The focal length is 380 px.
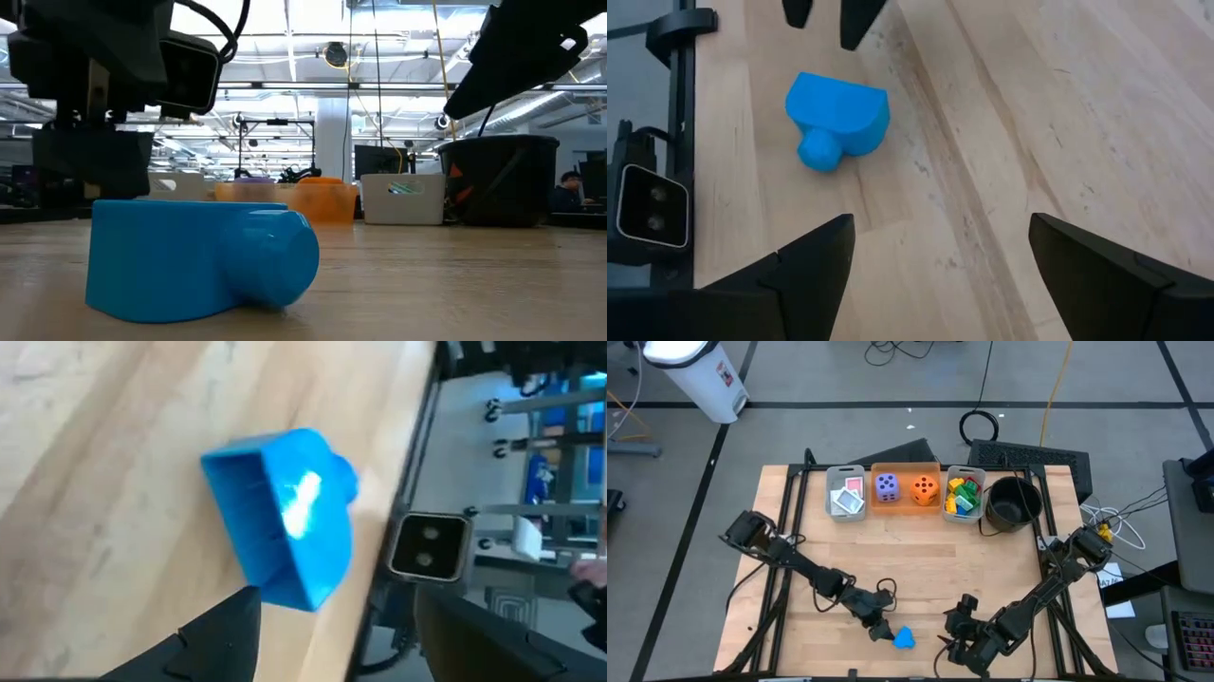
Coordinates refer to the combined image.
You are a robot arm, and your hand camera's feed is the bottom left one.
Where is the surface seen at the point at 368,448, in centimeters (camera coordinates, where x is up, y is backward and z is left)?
(3.8, -23.2, -3.9)

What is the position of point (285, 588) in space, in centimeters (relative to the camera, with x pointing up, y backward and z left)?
(-2.9, -13.9, 0.7)

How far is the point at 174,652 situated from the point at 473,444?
3.720 metres

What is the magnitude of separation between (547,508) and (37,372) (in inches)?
145.44

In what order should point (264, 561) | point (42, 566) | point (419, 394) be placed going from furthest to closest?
point (419, 394) > point (264, 561) > point (42, 566)

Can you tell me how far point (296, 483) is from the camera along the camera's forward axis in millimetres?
125

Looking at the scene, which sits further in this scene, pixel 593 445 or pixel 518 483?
pixel 518 483

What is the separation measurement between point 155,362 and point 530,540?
3.824 feet

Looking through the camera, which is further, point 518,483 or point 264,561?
point 518,483

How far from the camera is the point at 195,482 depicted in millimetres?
131

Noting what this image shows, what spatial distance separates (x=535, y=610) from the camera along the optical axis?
3.868 feet

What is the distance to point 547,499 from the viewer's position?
3.368m

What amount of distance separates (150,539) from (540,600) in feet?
4.474

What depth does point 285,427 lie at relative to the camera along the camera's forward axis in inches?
6.69

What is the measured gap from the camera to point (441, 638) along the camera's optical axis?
0.087 meters

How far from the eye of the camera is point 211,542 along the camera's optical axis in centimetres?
13.7

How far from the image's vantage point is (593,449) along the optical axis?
10.973 feet
